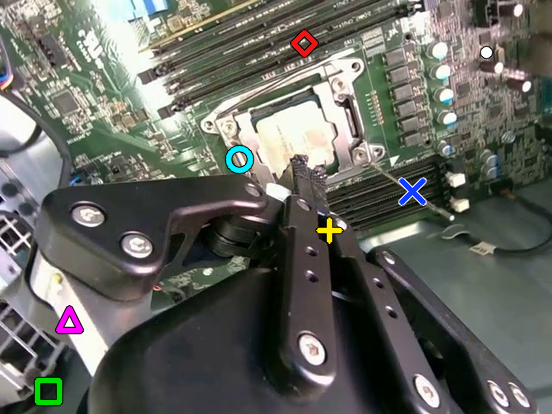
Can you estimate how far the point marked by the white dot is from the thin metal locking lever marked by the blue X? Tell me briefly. Approximately 9.2 cm.
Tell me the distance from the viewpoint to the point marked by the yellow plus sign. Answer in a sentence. It's 11.8 cm away.
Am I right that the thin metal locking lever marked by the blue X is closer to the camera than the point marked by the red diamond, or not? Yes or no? no
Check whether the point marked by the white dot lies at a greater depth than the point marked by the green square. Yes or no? no
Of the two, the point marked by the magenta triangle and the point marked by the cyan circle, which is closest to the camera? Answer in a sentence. That would be the point marked by the magenta triangle.
